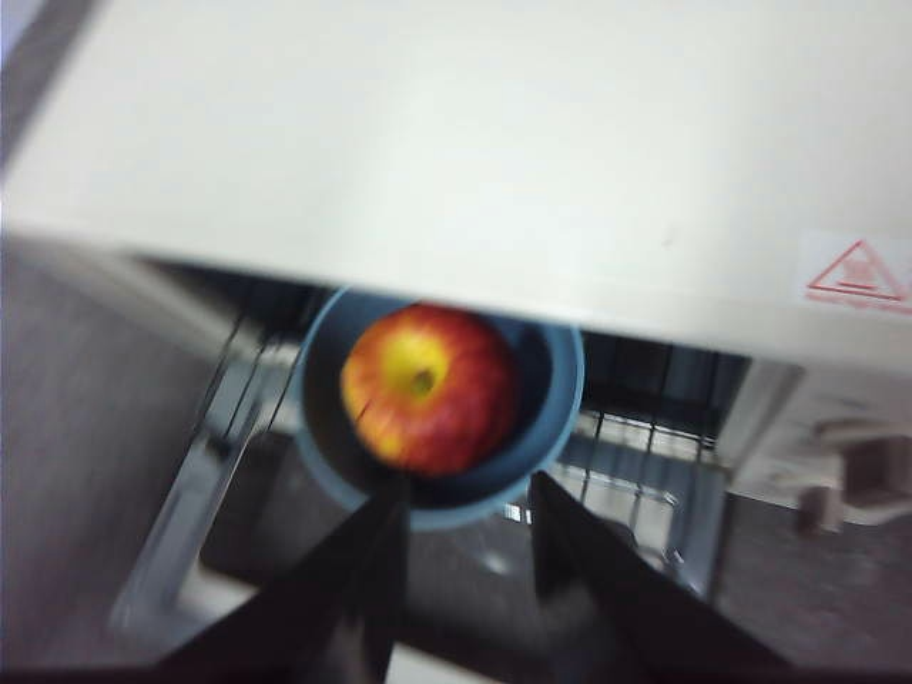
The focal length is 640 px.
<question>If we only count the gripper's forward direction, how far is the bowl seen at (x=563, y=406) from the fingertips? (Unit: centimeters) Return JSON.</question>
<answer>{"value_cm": 11.4}</answer>
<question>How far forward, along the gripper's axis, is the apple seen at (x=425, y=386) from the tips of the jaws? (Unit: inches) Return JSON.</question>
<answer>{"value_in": 4.7}</answer>
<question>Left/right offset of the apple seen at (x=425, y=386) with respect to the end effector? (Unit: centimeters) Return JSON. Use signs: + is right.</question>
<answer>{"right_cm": -1.7}</answer>
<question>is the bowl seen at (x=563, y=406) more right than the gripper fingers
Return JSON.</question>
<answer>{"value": true}</answer>
